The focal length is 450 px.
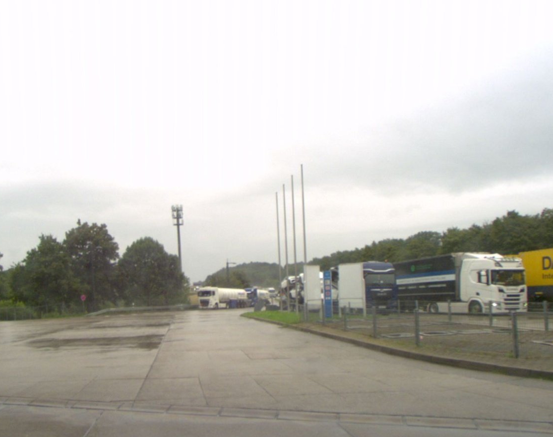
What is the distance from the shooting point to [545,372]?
28.6ft

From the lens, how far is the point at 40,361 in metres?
11.2

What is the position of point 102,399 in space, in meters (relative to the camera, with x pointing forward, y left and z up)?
(6.74, 2.91, -2.96)

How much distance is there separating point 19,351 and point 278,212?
2617 centimetres

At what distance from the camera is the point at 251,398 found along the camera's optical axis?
7023 mm

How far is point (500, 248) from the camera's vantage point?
187ft

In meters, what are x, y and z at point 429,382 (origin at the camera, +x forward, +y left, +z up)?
(8.58, -2.73, -3.03)

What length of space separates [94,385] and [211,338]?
32.4 ft

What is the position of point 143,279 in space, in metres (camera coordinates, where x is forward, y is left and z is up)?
(60.46, 18.95, -8.19)

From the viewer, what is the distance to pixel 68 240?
54.9 m

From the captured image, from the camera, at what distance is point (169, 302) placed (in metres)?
68.4

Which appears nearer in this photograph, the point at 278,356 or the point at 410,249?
the point at 278,356

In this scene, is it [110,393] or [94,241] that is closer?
[110,393]

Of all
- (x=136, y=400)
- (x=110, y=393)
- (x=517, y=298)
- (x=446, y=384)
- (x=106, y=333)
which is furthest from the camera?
(x=517, y=298)

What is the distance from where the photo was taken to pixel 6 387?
7.66m

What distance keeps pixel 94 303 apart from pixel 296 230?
41467 mm

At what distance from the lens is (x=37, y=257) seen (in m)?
49.5

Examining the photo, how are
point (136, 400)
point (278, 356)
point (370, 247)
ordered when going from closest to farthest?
point (136, 400) → point (278, 356) → point (370, 247)

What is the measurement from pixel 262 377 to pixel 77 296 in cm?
4910

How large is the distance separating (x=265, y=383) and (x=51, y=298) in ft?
166

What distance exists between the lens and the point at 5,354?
12.9 meters

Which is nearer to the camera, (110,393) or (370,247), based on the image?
(110,393)

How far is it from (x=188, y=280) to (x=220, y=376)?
6310cm
